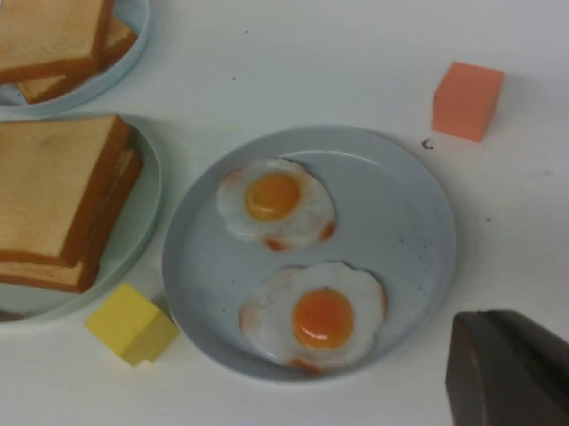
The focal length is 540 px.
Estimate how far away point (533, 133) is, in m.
0.37
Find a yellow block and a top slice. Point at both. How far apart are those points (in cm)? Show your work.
Yellow block: pixel (127, 323), depth ≈ 31.6 cm
Top slice: pixel (19, 216), depth ≈ 36.5 cm
Difference in the image plane ≈ 10.7 cm
Depth difference = 36.5 - 31.6 = 4.9 cm
Straight-line distance = sqrt(difference in the image plane^2 + depth difference^2) = sqrt(10.7^2 + 4.9^2) = 11.8 cm
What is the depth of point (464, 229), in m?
0.34
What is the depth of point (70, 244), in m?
0.35
